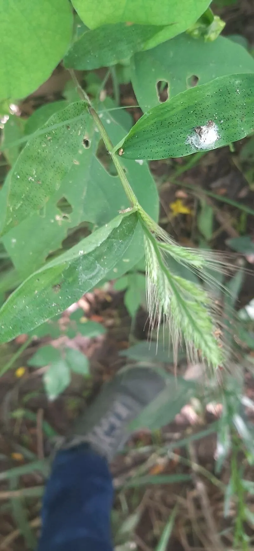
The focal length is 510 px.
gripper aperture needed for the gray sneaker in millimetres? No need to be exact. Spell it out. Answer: Eighty-nine millimetres.
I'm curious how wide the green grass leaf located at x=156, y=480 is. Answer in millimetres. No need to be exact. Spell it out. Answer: Sixteen millimetres.
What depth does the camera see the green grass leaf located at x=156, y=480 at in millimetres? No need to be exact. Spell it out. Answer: Eight hundred ninety-three millimetres.
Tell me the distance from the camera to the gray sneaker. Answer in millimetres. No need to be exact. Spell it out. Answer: Nine hundred thirty-four millimetres.
